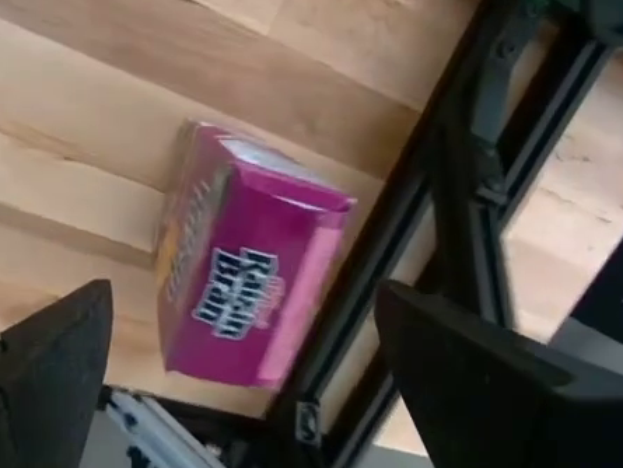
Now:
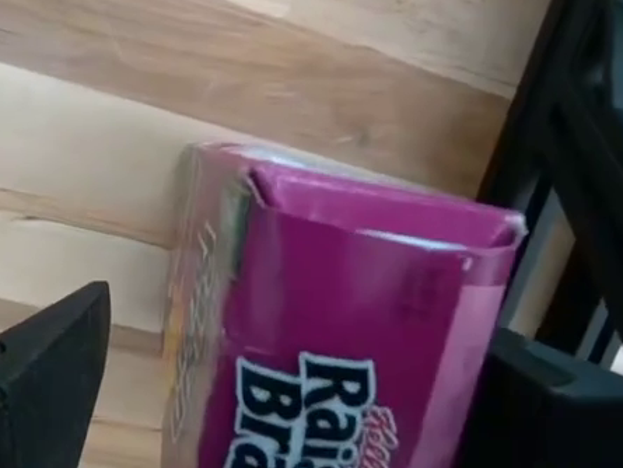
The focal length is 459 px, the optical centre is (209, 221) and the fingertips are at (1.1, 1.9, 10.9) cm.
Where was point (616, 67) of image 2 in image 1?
[478, 105]
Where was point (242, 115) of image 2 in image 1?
[229, 102]
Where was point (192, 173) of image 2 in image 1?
[191, 142]
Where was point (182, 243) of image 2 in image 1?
[179, 190]
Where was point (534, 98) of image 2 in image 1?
[432, 118]
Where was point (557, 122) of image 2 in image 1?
[442, 139]
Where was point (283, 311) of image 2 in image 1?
[239, 228]
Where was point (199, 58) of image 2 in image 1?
[203, 57]
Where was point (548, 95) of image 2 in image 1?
[440, 116]
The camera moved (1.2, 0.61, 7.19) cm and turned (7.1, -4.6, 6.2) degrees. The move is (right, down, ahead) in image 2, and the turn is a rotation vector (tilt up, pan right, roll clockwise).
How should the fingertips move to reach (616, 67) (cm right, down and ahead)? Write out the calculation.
In image 1: (478, 105)
Lens distortion: small
With the camera's turn undone = (478, 105) rotated by (-7.1, 4.6, -6.2) degrees = (510, 129)
Shift in x = 510 - 616 = -106 px
Pixels from centre = 510 - 209 = 301 px
Depth = (focal length × move right - pixels from centre × move ahead) / shift = (459 × 1.2 - 301 × 7.19) / (-106) = (550.8 - 2164.19) / (-106) = -1613.39 / (-106) = 15.2 cm
Right of the camera = (x - centre x) × depth / focal length = (616 - 209) × 15.2 / 459 = 13.5 cm
Down from the camera = (y - centre y) × depth / focal length = (67 - 221) × 15.2 / 459 = -5.1 cm
From the fingertips = (right, down, depth) - fingertips = (13.5, -5.1, 15.2) - (1.1, 1.9, 10.9) = (12.4, -7.0, 4.3) cm
Would the fingertips close on that exact spot? no
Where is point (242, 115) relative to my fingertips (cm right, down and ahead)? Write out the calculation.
In image 1: (229, 102)
Lens distortion: small
With the camera's turn undone = (229, 102) rotated by (-7.1, 4.6, -6.2) degrees = (255, 157)
Shift in y = 157 - 115 = 42 px
Pixels from centre = 157 - 221 = -64 px
Depth = (focal length × move down - pixels from centre × move ahead) / shift = (459 × 0.61 - (-64) × 7.19) / 42 = (279.99 - (-460.16)) / 42 = 740.15 / 42 = 17.6 cm
Right of the camera = (x - centre x) × depth / focal length = (242 - 209) × 17.6 / 459 = 1.3 cm
Down from the camera = (y - centre y) × depth / focal length = (115 - 221) × 17.6 / 459 = -4.1 cm
From the fingertips = (right, down, depth) - fingertips = (1.3, -4.1, 17.6) - (1.1, 1.9, 10.9) = (0.2, -6.0, 6.7) cm
Would the fingertips close on that exact spot? no
